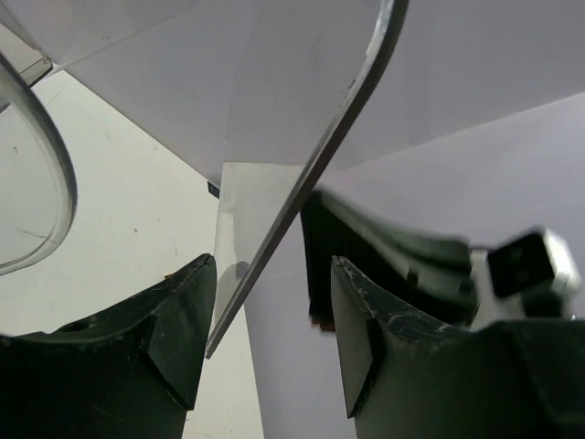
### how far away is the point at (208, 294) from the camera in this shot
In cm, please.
The camera is 13.2 cm from the point at (208, 294).

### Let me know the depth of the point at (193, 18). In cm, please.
I'd say 50.2 cm.

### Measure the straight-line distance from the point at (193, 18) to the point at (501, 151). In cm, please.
roughly 75.0 cm

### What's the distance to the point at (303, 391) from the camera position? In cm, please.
The depth is 85.8 cm.

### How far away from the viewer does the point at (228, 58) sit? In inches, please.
Roughly 22.8 in from the viewpoint.

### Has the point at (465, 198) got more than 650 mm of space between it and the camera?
yes

